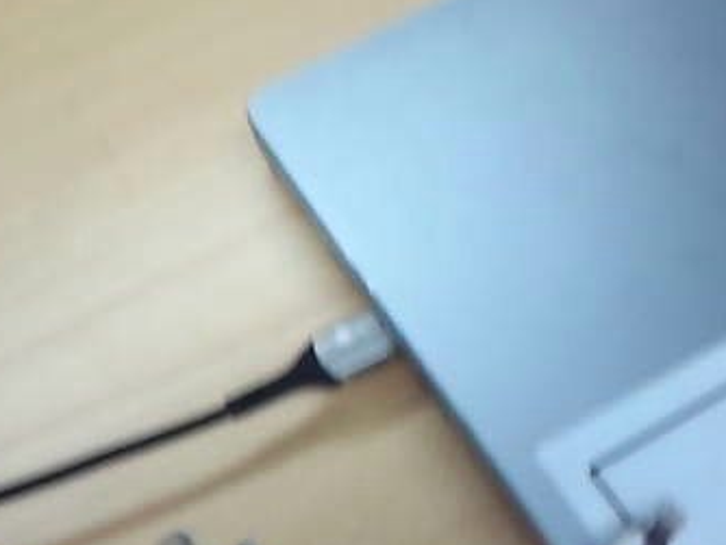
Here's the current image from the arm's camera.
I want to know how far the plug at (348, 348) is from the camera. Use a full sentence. Looking through the camera, the plug at (348, 348) is about 230 millimeters away.
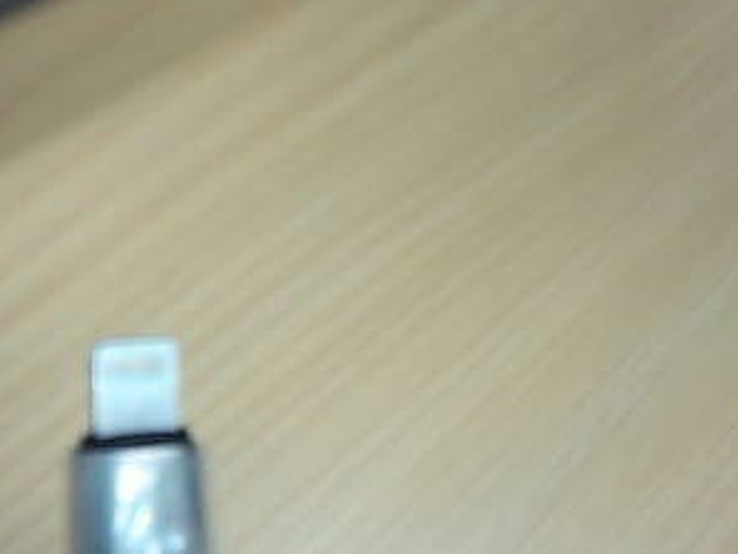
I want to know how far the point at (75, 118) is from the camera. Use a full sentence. Looking through the camera, the point at (75, 118) is about 180 millimeters away.
